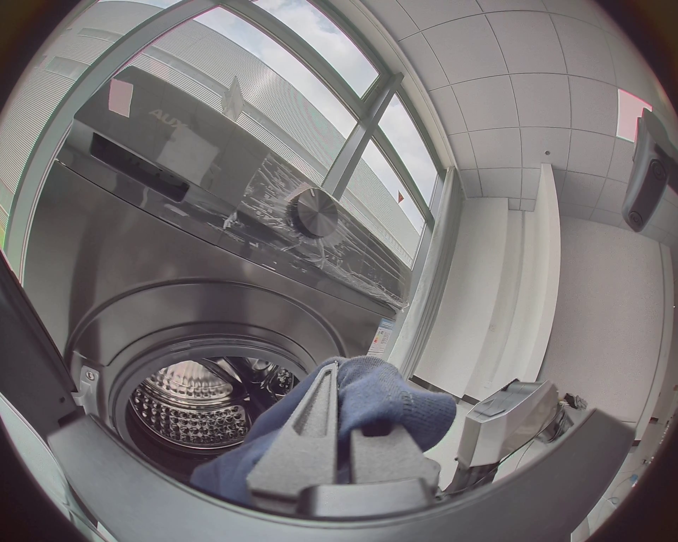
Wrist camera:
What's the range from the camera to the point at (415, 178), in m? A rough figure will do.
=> It's roughly 1.78 m from the lens.
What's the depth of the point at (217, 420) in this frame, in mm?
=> The camera is 369 mm from the point at (217, 420).
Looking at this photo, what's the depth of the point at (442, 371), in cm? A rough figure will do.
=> Estimated at 195 cm.
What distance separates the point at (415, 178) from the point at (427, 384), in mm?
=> Close to 2496 mm.
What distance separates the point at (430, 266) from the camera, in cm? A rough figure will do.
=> It's roughly 188 cm from the lens.
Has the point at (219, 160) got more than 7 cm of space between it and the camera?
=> yep
